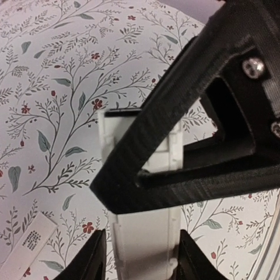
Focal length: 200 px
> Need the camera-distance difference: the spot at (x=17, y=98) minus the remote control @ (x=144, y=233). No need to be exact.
~18 cm
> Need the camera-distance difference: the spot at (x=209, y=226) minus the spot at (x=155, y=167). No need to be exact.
~17 cm
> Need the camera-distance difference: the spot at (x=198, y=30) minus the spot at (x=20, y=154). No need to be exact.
~13 cm
